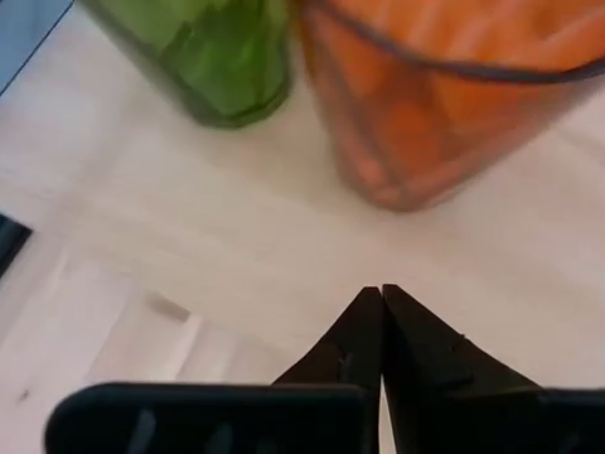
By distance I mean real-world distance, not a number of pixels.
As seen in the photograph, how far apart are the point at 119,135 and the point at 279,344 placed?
121mm

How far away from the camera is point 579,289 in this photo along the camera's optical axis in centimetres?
16.2

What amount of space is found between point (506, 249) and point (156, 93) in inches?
6.94

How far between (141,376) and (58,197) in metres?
0.170

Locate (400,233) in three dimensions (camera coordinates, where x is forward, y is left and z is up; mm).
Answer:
(175, -43, -3)

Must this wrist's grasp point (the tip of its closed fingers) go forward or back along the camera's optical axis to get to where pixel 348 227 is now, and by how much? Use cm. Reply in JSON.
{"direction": "forward", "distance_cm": 7.0}

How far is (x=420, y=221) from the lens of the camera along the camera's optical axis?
0.176m

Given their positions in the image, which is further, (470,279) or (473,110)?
(470,279)

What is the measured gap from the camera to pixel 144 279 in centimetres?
17.9

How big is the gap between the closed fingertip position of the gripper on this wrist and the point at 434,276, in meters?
0.071

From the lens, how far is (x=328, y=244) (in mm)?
177

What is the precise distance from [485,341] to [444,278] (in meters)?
0.030

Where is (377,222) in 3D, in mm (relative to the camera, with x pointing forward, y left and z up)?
(177, -33, 2)

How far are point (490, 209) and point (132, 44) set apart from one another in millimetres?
152

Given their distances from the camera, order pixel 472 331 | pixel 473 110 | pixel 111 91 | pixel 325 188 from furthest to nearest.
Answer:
pixel 111 91 > pixel 325 188 > pixel 472 331 > pixel 473 110

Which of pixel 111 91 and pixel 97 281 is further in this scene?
pixel 97 281

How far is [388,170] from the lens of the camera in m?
0.125

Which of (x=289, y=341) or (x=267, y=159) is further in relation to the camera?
(x=267, y=159)

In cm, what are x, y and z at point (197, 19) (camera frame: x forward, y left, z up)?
(12.6, 3.1, 6.3)

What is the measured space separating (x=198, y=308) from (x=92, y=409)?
0.462 ft

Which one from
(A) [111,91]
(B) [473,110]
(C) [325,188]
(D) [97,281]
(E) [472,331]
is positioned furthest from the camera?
(D) [97,281]

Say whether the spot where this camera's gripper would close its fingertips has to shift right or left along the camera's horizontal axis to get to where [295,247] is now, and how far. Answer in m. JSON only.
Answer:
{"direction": "left", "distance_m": 0.023}

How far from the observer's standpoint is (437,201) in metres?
0.176

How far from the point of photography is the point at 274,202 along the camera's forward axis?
183 millimetres

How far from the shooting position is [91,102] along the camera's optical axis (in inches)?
7.98

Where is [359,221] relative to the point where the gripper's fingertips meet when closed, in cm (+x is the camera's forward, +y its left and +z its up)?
(7.0, -0.5, 2.3)

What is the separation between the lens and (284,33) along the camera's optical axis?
0.160 metres
